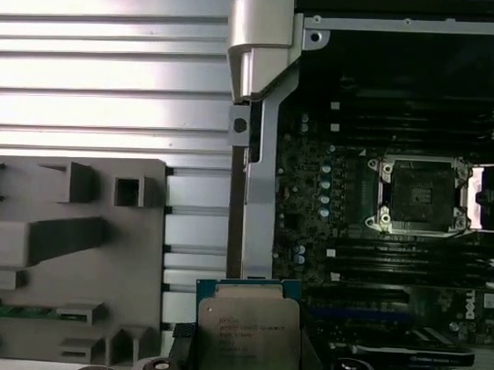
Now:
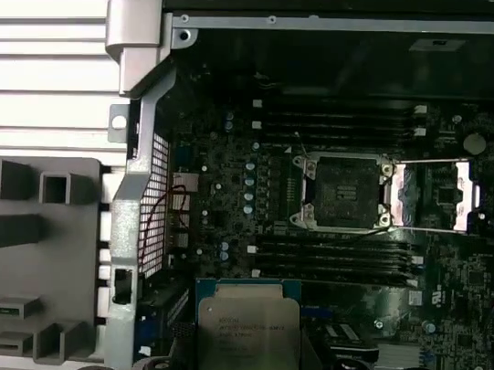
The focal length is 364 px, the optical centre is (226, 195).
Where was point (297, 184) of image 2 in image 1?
[371, 186]
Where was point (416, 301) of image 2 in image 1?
[491, 303]
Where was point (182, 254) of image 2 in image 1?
hidden
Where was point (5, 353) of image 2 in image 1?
[71, 360]
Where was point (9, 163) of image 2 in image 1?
[76, 164]
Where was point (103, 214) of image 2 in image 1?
[168, 217]
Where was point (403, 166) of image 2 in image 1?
[481, 170]
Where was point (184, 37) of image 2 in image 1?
[315, 38]
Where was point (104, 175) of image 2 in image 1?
[168, 178]
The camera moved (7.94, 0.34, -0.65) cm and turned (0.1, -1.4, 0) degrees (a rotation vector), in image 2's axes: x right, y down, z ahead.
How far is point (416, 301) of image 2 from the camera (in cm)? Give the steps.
Same point in image 1: (491, 303)
Lens distortion: small
Corrected for the turn = (491, 303) rotated by (-0.1, 1.4, 0) degrees = (505, 306)
Parallax in x = 505 − 416 = 89 px
Pixels from centre = 505 − 226 = 279 px
Depth = (focal length × move right − pixels from centre × move ahead) ÷ parallax = (364 × 7.94 − 279 × (-0.65)) ÷ 89 = (2890.16 − (-181.35)) ÷ 89 = 3071.51 ÷ 89 = 34.5 cm
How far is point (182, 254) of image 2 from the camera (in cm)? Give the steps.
Same point in image 1: hidden, so can't triangulate
Estimated depth ≈ 34.1 cm
